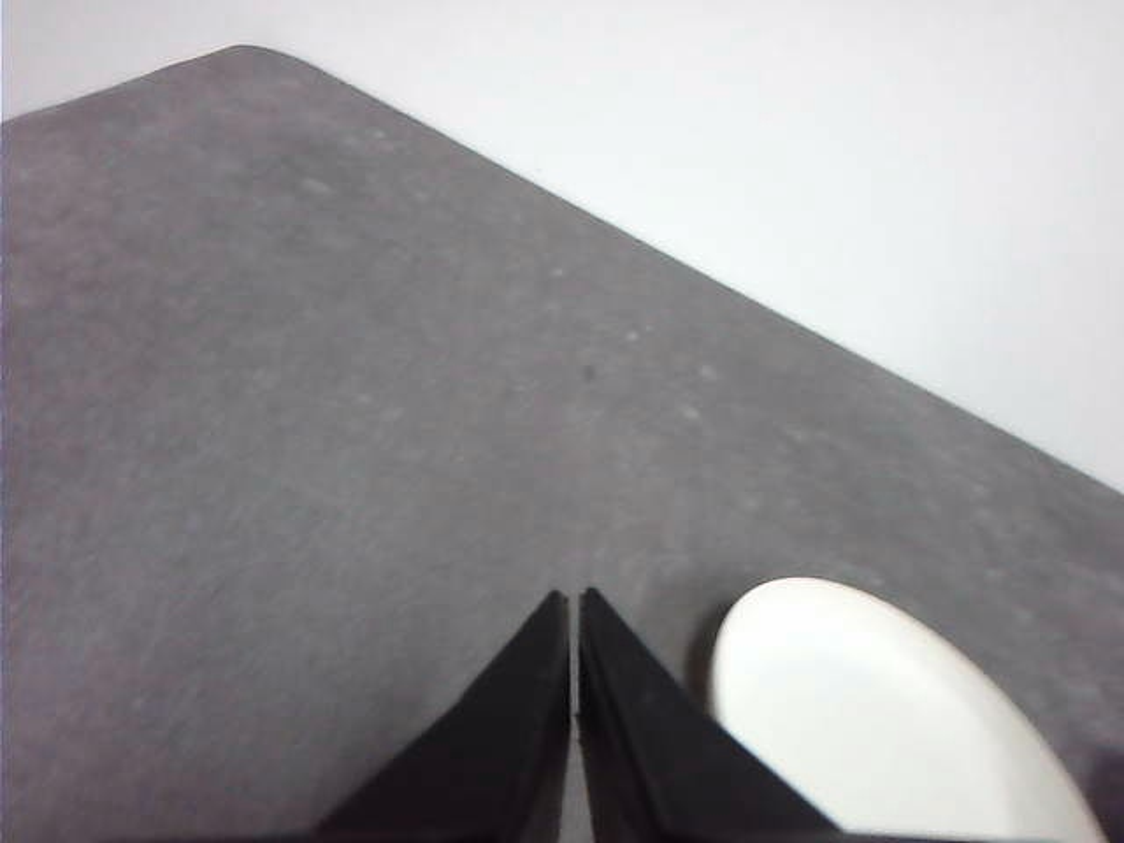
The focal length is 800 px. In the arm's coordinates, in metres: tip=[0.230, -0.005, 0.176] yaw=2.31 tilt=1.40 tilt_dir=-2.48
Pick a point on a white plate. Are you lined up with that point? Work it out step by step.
White plate: at (879, 719)
Going straight down, the gripper lands: below the picture
Error right in the picture ≈ 0.227 m
Error up in the picture ≈ 0.161 m
Picture right, in the arm's axes = (cos(yaw), sin(yaw)) = (cos(2.31), sin(2.31)) = (-0.674, 0.739)
Picture up, in the arm's axes = (-sin(yaw), cos(yaw)) = (-0.739, -0.674)
Move = error right * picture right + error up * picture up = 0.227 * (-0.674, 0.739) + 0.161 * (-0.739, -0.674) = (-0.272, 0.059) m
New position = tip + move = (0.230, -0.005) + (-0.272, 0.059) = (-0.042, 0.054) m
Length of the move = sqrt((-0.272)^2 + 0.059^2) = 0.278 m
Lined up (within 0.02 m)? 0.278 >= 0.02, so no
